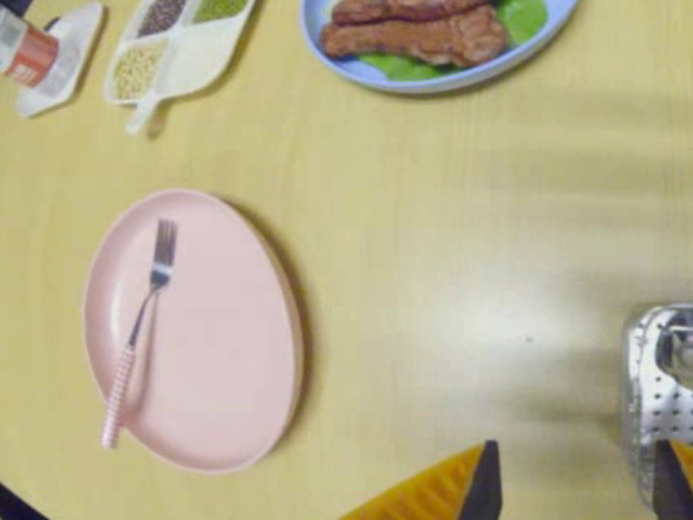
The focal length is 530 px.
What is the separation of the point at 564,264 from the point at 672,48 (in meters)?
0.183

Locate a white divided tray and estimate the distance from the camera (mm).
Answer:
[196,56], 406 mm

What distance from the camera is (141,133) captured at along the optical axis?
0.437 metres

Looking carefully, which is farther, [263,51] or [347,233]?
[263,51]

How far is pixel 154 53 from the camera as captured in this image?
16.84 inches

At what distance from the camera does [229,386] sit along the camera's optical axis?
36.1 cm

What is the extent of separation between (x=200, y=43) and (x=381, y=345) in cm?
31.6

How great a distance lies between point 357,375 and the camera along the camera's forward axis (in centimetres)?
32.9

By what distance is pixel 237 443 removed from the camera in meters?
0.350

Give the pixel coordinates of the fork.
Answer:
(139, 334)

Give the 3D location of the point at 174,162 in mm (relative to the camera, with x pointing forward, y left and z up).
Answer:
(414, 150, 83)

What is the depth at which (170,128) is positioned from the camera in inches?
16.62

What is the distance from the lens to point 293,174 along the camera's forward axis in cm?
36.5

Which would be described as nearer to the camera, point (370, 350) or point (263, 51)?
point (370, 350)

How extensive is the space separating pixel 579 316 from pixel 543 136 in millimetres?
129

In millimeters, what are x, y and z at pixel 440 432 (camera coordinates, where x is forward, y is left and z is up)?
(304, -49, -120)

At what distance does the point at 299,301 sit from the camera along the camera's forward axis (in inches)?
13.82

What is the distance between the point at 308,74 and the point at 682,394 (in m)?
0.352

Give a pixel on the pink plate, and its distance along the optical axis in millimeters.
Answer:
[216, 345], 369 millimeters

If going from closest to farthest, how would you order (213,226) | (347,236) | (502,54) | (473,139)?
(502,54), (473,139), (347,236), (213,226)
